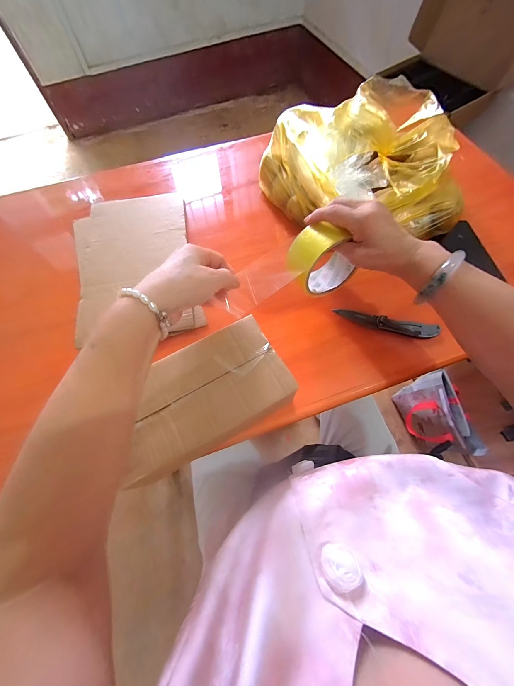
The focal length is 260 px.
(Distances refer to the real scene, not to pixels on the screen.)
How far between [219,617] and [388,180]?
556 mm

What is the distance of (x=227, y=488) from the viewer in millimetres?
448

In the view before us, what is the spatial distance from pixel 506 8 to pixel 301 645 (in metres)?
1.769

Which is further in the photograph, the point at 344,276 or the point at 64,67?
the point at 64,67

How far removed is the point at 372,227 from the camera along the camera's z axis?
0.951 ft

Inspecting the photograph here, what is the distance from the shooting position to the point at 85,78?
5.141ft

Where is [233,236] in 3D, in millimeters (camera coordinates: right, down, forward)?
(-44, -205, 499)

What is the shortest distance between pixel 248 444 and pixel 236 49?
8.347 ft

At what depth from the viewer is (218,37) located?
1697 millimetres

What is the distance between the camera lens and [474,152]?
21.35 inches

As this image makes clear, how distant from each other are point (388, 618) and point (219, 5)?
8.746 feet

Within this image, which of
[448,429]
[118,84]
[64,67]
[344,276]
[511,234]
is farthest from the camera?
[118,84]

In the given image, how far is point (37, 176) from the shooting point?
165.5 cm

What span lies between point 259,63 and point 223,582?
9.014 feet

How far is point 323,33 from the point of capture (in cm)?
164.3

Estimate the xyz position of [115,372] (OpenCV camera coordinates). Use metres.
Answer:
(-0.106, 0.022, 0.195)

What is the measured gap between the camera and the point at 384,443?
493 millimetres

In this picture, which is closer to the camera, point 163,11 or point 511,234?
point 511,234

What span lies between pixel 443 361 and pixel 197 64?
2.476m

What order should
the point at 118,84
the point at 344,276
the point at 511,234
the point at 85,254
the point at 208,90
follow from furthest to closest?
the point at 208,90 → the point at 118,84 → the point at 511,234 → the point at 85,254 → the point at 344,276

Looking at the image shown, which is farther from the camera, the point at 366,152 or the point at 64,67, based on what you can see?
the point at 64,67

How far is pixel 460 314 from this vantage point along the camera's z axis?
28.8 cm

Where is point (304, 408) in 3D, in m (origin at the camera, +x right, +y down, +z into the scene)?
(0.064, 0.089, 0.352)
